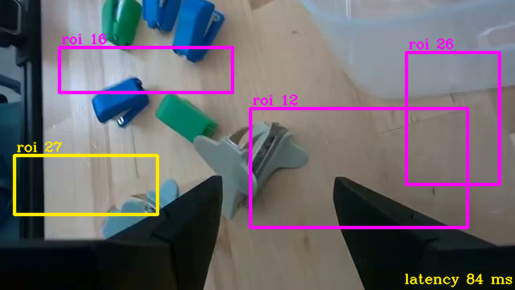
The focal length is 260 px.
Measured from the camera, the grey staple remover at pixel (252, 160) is 13.9 cm away.
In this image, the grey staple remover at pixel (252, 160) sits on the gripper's left.
